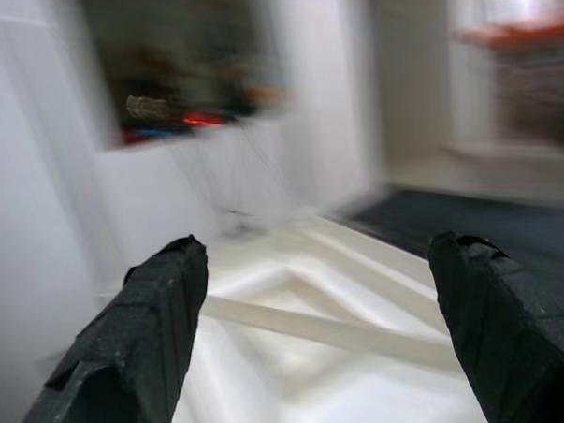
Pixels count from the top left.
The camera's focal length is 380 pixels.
Measured from the camera, point (254, 332) is 39.6 cm away.
Point (185, 267) has a depth from the camera of 8.7 cm.
Ranking point (554, 110) and point (368, 295) by depth, the farther comes out as point (554, 110).
Straight-line distance, point (185, 267) to point (368, 295): 36.7 cm.
Going straight from point (337, 279) to point (383, 296) covers 6.8 cm.
The distance between the lens and point (383, 296) is 41.5 cm.
